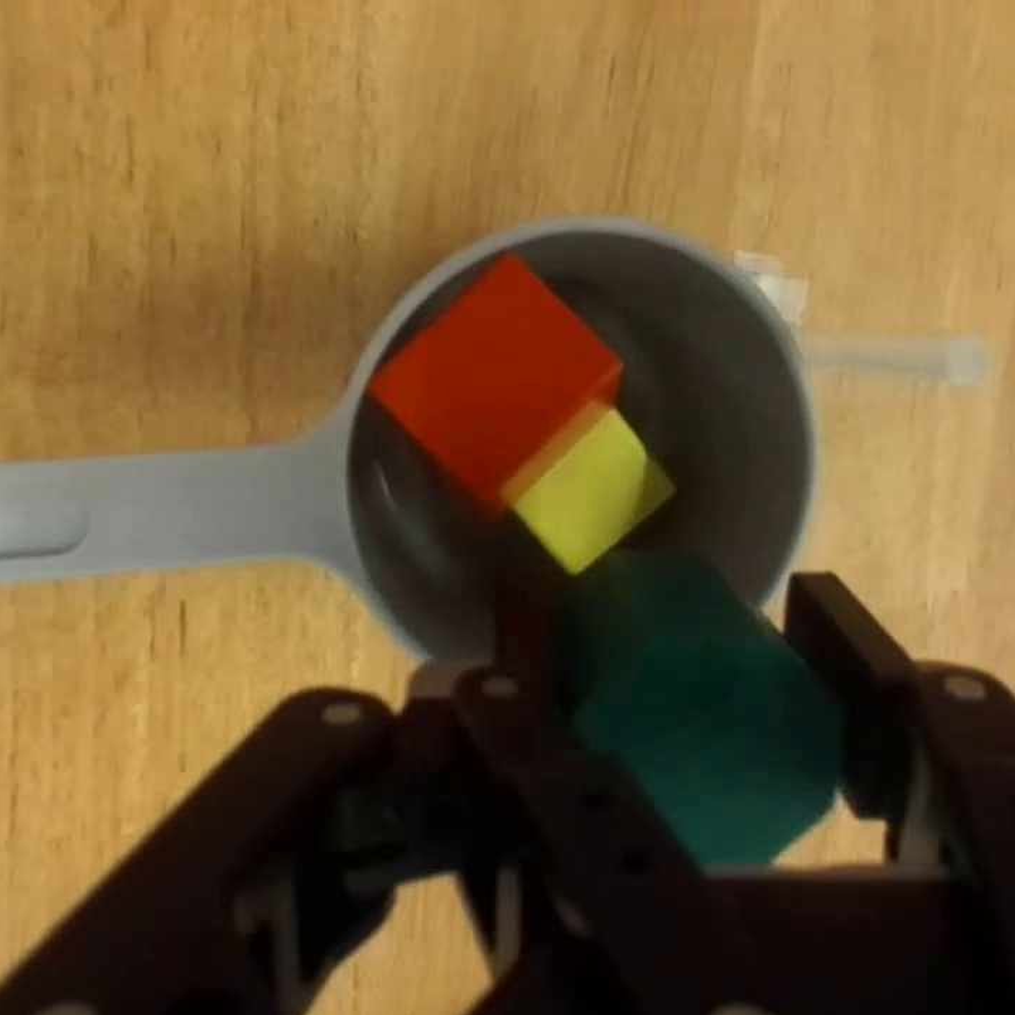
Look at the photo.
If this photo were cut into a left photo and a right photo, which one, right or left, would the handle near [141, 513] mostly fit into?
left

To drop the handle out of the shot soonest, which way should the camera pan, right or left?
right

